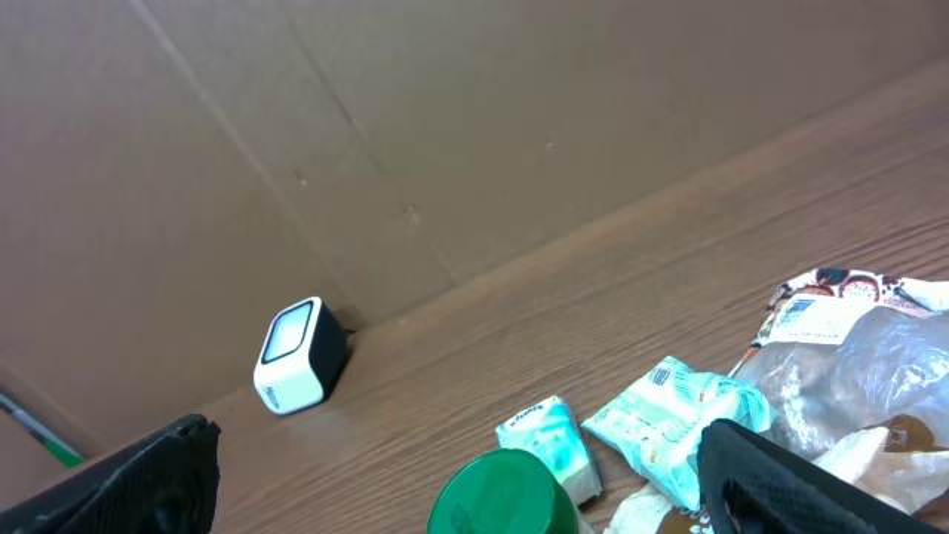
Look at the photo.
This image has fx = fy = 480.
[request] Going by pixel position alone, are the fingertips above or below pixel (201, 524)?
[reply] above
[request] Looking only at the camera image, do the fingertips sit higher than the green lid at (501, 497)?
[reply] yes
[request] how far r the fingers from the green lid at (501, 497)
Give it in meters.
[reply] 0.141 m
